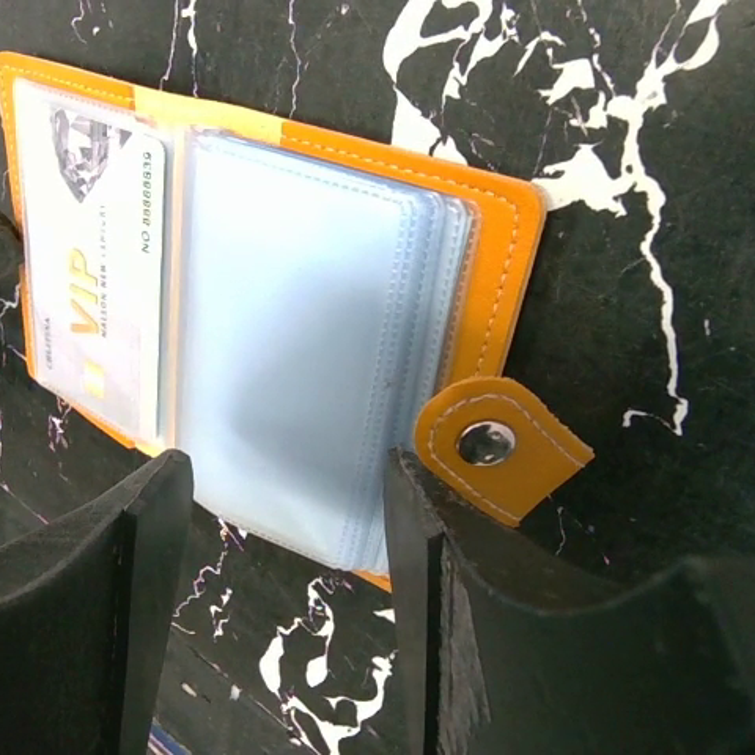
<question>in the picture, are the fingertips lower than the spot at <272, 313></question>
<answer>Yes.</answer>
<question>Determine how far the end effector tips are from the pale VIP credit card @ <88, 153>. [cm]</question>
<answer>Around 9.3 cm to the pale VIP credit card @ <88, 153>.</answer>
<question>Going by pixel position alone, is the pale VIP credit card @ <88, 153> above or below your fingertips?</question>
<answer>The pale VIP credit card @ <88, 153> appears above the fingertips in the photo.</answer>
